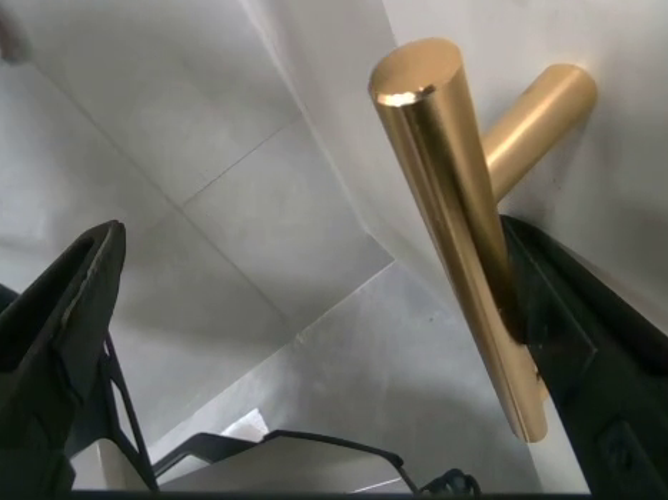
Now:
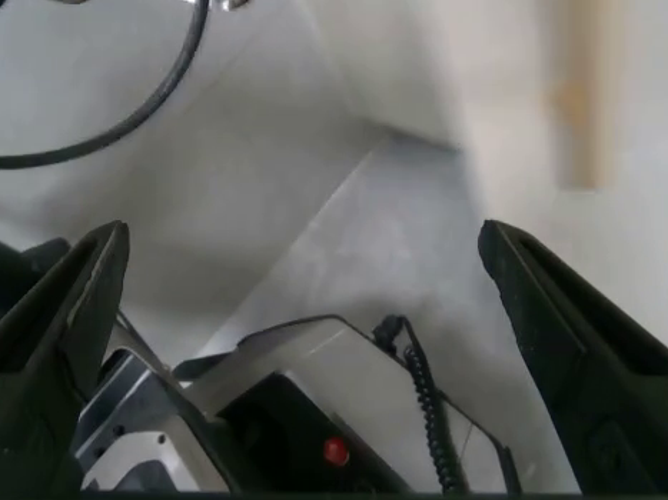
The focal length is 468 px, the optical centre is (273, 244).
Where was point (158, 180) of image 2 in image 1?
[174, 272]
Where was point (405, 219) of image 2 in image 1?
[454, 364]
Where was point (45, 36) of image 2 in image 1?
[55, 124]
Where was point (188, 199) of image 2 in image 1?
[207, 291]
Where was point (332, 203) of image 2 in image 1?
[375, 310]
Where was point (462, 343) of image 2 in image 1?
out of view
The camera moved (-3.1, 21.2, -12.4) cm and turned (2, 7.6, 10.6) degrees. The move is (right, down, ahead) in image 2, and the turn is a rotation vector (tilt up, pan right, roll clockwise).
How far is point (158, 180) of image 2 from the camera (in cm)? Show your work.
Match in image 1: (174, 272)
Lens distortion: small
Corrected for the turn = (174, 272) rotated by (-2, -7.6, -10.6) degrees = (116, 314)
Disparity in y = 314 - 180 = 134 px
Pixels from centre = 314 - 244 = 70 px
Depth = (focal length · move down - pixels from centre · move ahead) / disparity = (468 · 21.2 - 70 · (-12.4)) / 134 = (9921.6 - (-868)) / 134 = 10789.6 / 134 = 80.5 cm
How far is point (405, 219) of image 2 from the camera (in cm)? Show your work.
Match in image 1: (454, 364)
Lens distortion: small
Corrected for the turn = (454, 364) rotated by (-2, -7.6, -10.6) degrees = (407, 347)
Disparity in y = 347 - 219 = 128 px
Pixels from centre = 347 - 244 = 103 px
Depth = (focal length · move down - pixels from centre · move ahead) / disparity = (468 · 21.2 - 103 · (-12.4)) / 128 = (9921.6 - (-1277.2)) / 128 = 11198.8 / 128 = 87.5 cm
